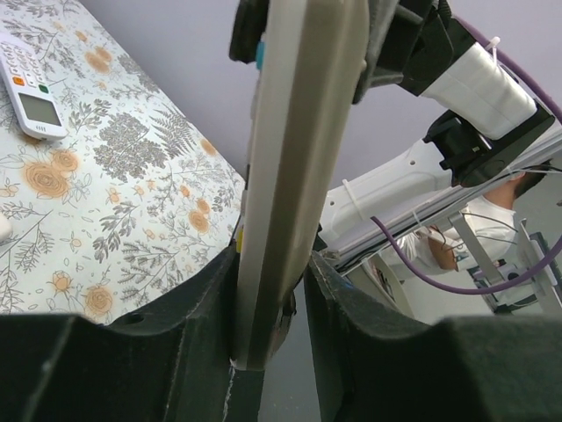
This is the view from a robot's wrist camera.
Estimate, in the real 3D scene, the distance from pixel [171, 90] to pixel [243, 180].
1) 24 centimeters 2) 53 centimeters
1)
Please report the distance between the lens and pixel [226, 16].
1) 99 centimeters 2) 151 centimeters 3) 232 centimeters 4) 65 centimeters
4)
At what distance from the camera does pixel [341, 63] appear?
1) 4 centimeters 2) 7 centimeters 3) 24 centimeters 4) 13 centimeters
2)
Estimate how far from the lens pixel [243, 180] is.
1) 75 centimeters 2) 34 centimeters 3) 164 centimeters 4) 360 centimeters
1)
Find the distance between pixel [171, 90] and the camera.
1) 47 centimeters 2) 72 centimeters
2)
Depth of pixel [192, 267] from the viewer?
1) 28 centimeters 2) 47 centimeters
2)
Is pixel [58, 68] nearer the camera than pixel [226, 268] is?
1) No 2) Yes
1)
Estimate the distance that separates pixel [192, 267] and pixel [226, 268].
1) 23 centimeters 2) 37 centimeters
2)
